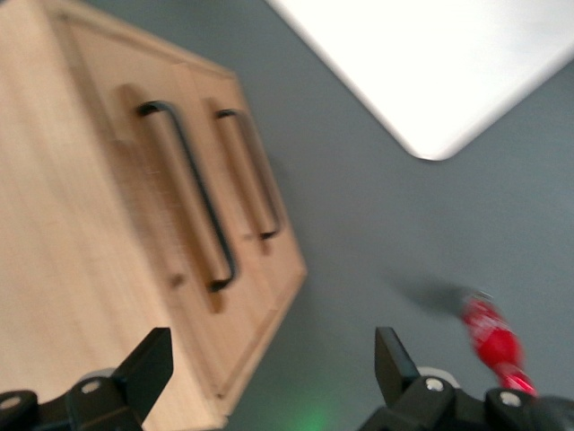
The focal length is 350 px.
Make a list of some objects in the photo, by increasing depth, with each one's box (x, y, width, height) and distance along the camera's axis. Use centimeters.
wooden cabinet: [0, 0, 305, 430]; 25.8 cm
red bottle: [461, 292, 75, 104]; 42.3 cm
white board: [267, 0, 307, 160]; 47.5 cm

